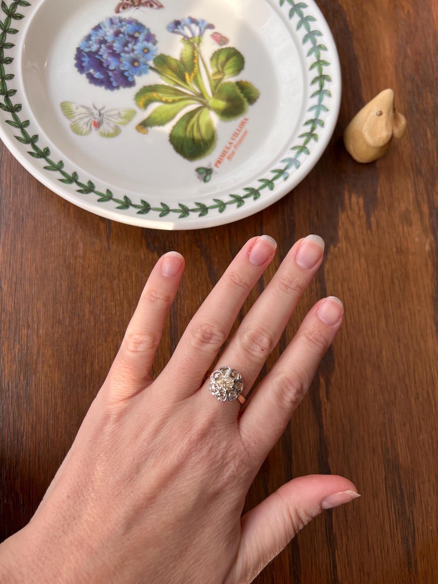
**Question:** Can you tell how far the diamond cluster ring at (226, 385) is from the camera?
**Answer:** 24.8 centimeters

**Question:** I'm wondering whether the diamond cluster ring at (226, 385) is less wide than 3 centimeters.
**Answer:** yes

